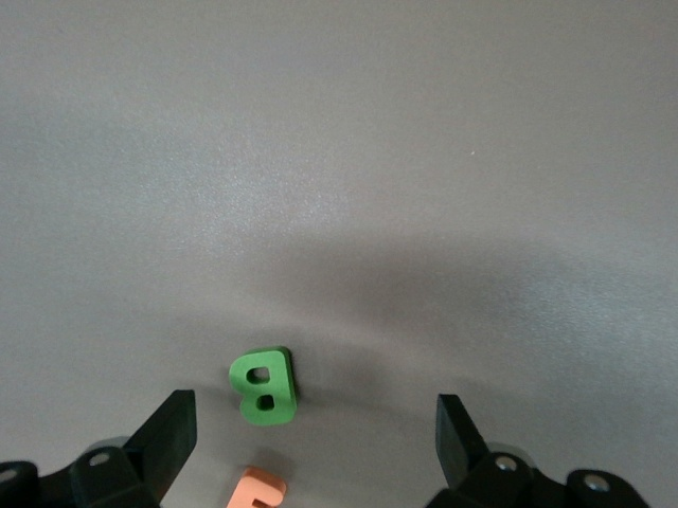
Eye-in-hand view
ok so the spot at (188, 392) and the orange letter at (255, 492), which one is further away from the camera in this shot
Farther: the orange letter at (255, 492)

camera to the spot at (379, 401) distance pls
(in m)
Somewhere near 0.179m.

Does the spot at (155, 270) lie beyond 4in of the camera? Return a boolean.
True

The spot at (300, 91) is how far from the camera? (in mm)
The depth is 174mm.

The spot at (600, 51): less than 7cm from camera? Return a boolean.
False

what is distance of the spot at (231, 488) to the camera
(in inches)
Estimated at 7.1in.

